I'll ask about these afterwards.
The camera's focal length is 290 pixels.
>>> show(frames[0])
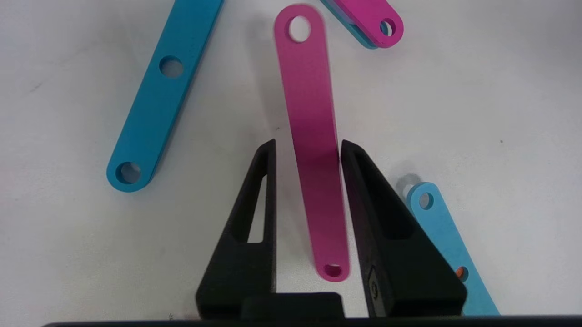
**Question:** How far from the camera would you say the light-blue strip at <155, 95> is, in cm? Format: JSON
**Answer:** {"result_cm": 12.8}

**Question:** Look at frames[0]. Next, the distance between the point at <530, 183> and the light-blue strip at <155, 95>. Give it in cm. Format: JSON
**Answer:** {"result_cm": 22.9}

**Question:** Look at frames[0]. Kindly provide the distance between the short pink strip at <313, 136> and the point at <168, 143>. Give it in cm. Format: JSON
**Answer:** {"result_cm": 6.9}

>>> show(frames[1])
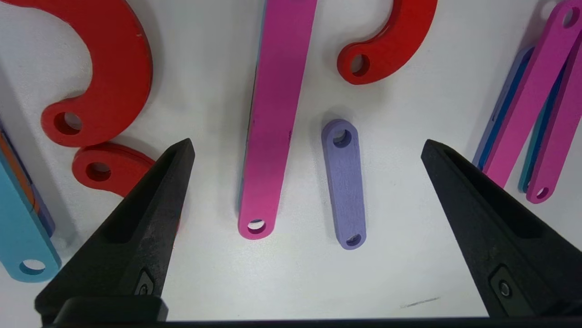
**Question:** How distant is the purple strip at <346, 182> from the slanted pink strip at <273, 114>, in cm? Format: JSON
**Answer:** {"result_cm": 5.9}

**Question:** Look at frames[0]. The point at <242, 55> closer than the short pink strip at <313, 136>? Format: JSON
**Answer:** {"result": false}

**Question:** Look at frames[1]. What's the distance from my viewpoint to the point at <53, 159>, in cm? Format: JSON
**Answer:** {"result_cm": 12.8}

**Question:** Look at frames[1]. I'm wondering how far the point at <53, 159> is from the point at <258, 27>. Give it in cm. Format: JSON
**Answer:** {"result_cm": 10.6}

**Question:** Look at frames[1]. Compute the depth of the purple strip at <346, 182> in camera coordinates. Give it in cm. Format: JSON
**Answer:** {"result_cm": 16.4}

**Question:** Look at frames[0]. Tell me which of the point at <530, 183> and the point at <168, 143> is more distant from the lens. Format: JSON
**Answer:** {"result": "point at <530, 183>"}

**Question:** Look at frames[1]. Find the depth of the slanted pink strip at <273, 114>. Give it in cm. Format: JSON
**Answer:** {"result_cm": 13.5}

